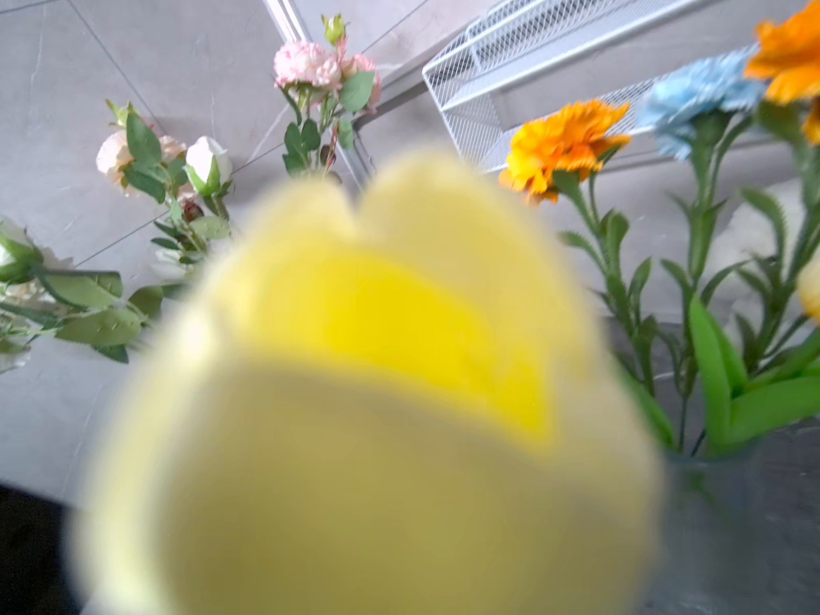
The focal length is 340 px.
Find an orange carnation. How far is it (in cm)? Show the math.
Position in the image: (561, 142)
Opposite edges: (546, 118), (588, 176)
Span in the image = √((588 - 546)² + (176 - 118)²) = 72 px
True span ≈ 4.1 cm
Depth = focal length · true span / span in the image = 340 · 4.1 / 72 = 19.4 cm
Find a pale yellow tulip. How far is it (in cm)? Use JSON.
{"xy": [422, 494], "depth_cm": 9.1}
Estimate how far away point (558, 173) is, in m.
0.202
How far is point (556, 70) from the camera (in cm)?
41.7
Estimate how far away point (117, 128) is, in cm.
48.8
